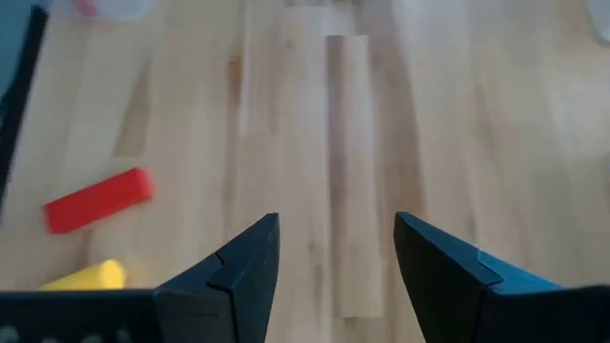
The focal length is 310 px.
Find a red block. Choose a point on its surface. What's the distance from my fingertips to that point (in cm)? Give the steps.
Where the fingertips would meet: pixel (341, 224), depth ~ 10.9 cm
Red block: pixel (124, 190), depth ~ 28.0 cm
Ahead = object depth - fingertip depth = 28.0 - 10.9 = 17.1 cm
Right of the fingertips ~ -18.2 cm
Down from the fingertips ~ -0.2 cm
Total distance = sqrt(ahead**2 + right**2 + down**2) = sqrt(17.1**2 + (-18.2)**2 + (-0.2)**2) = 25.0 cm
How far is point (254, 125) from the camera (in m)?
0.309
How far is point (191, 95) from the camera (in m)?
0.319
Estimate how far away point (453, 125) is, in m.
0.302
